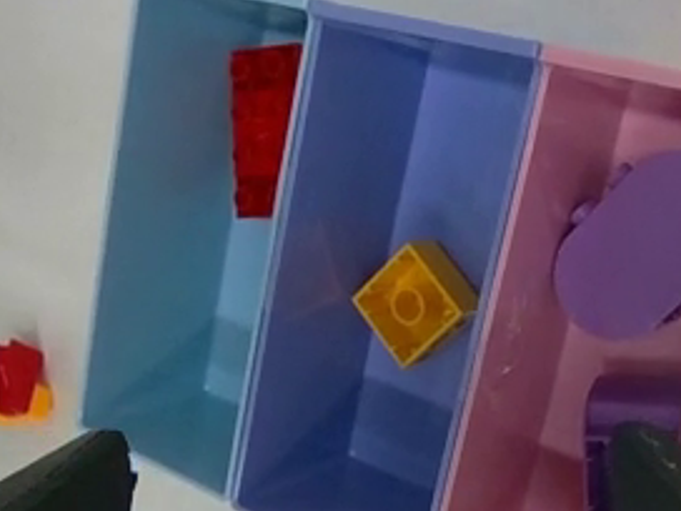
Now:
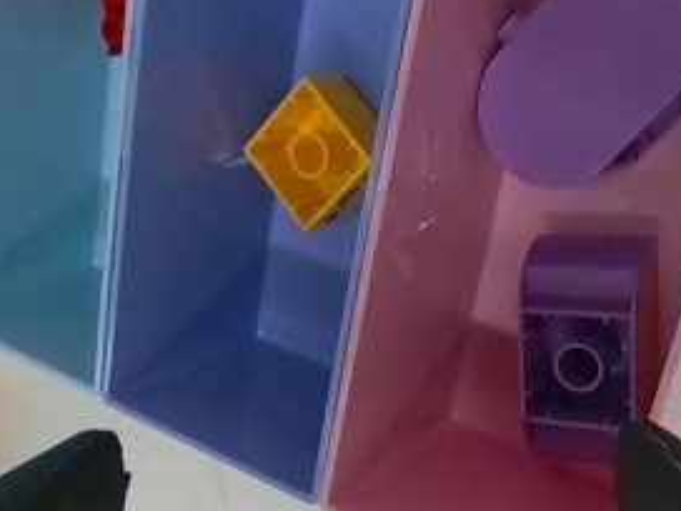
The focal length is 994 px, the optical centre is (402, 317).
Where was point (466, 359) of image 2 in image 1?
[535, 478]
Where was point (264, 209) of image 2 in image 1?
[361, 348]
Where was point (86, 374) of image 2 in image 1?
[218, 483]
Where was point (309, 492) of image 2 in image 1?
out of view
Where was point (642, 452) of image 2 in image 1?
on the gripper
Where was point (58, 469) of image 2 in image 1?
on the gripper
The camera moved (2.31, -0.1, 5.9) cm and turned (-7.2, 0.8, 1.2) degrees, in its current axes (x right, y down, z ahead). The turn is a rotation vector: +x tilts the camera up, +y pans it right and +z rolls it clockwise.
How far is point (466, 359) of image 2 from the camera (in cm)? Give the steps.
Match in image 1: (535, 478)
Lens distortion: small
Corrected for the turn = (535, 478) rotated by (7.2, -0.8, -1.2) degrees = (521, 349)
Parallax in x = 521 - 466 = 55 px
Pixels from centre = 521 - 402 = 119 px
Depth = (focal length × move right - pixels from centre × move ahead) / parallax = (994 × 2.31 - 119 × 5.9) / 55 = (2296.14 - 702.1) / 55 = 1594.04 / 55 = 29.0 cm
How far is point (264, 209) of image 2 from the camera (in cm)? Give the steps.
Match in image 1: (361, 348)
Lens distortion: small
Corrected for the turn = (361, 348) rotated by (7.2, -0.8, -1.2) degrees = (346, 224)
Parallax in x = 346 - 264 = 82 px
Pixels from centre = 346 - 402 = -56 px
Depth = (focal length × move right - pixels from centre × move ahead) / parallax = (994 × 2.31 - (-56) × 5.9) / 82 = (2296.14 - (-330.4)) / 82 = 2626.54 / 82 = 32.0 cm
